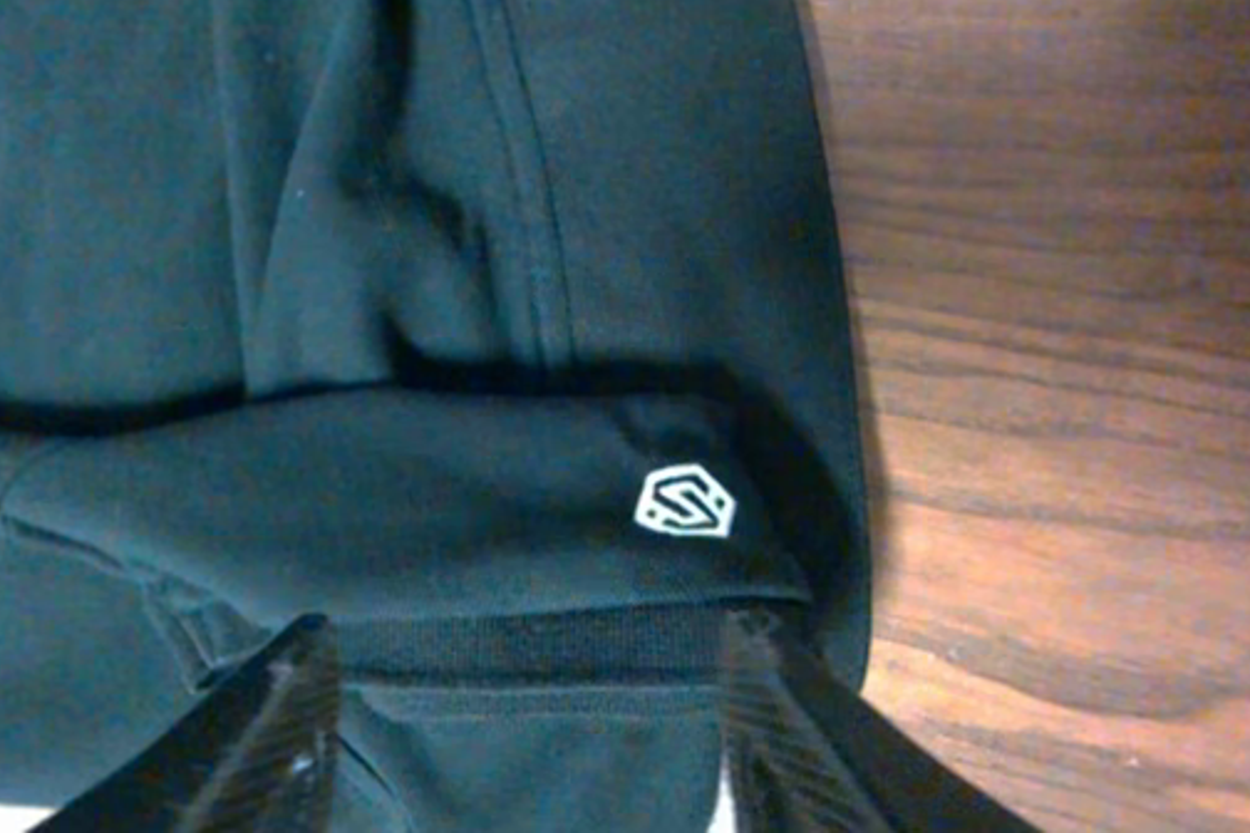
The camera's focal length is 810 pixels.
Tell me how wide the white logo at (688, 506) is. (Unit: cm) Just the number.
1.9

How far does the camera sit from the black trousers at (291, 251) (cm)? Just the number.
18.7

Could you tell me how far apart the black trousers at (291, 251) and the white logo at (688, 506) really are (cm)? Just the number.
10.6

